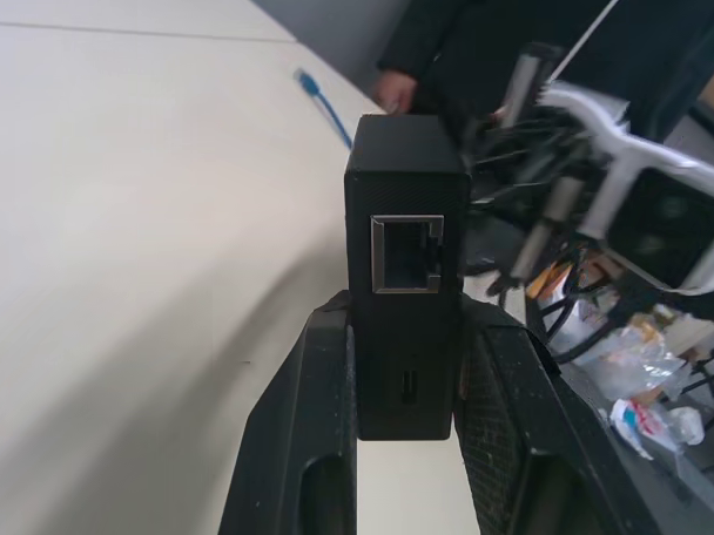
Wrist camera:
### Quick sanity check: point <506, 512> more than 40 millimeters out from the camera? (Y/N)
Y

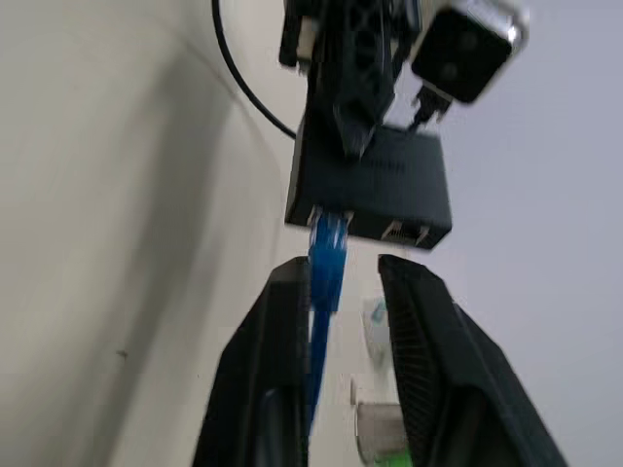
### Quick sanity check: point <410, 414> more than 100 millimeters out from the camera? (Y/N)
N

